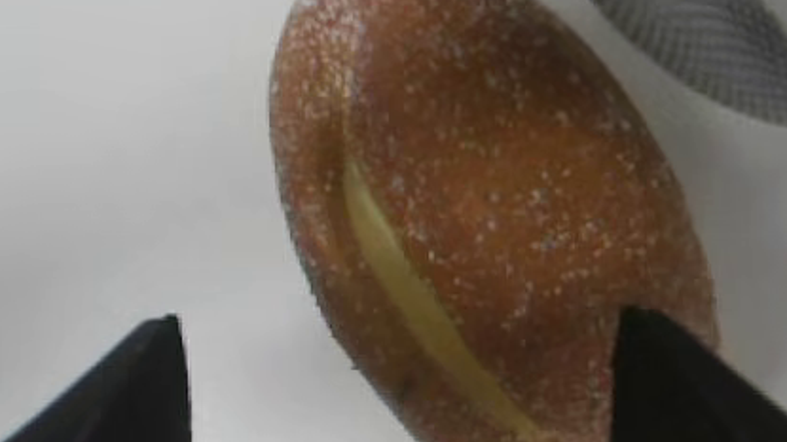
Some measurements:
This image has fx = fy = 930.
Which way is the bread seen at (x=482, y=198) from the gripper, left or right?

For the bread seen at (x=482, y=198), it's right.

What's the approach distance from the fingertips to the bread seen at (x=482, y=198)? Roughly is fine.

Roughly 0.03 m ahead of the tips.

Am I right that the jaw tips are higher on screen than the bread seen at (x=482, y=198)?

No.

